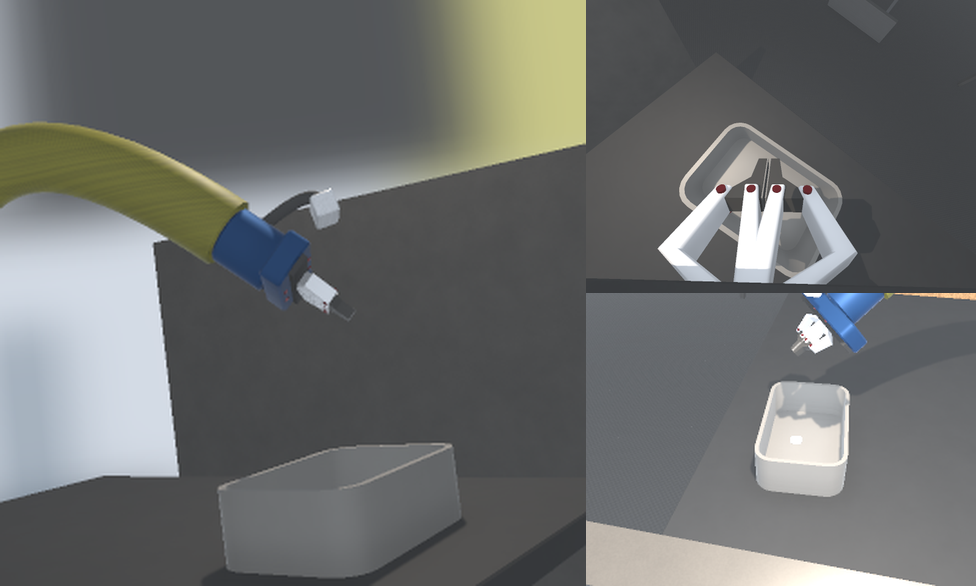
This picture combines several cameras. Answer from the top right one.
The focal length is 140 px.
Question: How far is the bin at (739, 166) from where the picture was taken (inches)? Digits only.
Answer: 12.0

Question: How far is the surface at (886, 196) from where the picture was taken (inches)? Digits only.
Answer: 13.4

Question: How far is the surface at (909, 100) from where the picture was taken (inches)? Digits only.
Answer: 62.6

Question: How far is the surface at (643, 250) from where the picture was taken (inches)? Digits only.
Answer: 9.9

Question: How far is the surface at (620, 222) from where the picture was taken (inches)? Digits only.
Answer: 10.0

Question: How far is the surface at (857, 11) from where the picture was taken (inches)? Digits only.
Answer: 64.0

